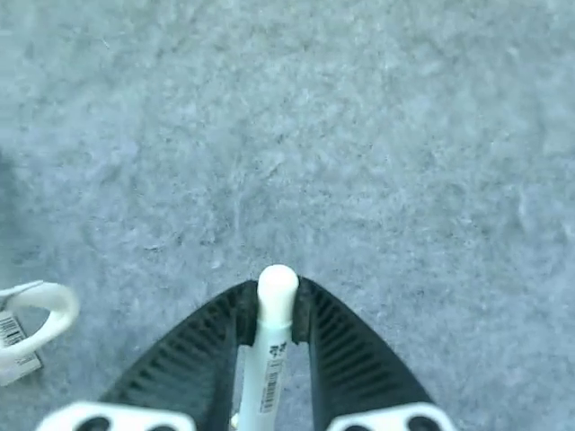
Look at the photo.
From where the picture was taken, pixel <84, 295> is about 0.22 metres away.
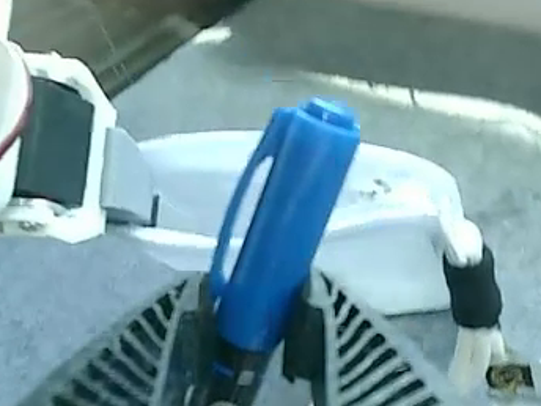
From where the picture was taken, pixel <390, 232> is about 0.23 metres away.
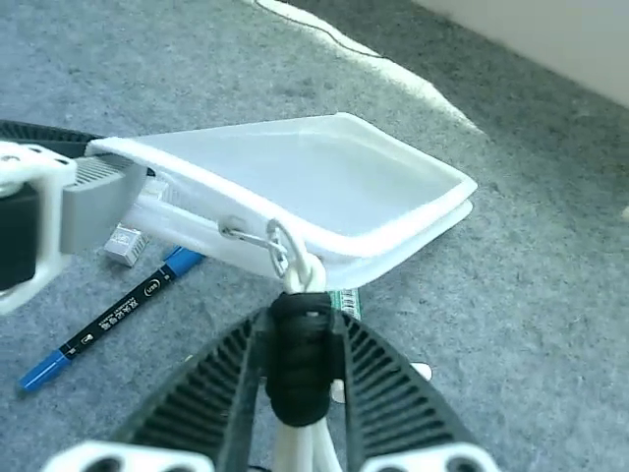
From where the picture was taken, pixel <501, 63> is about 0.41 metres away.
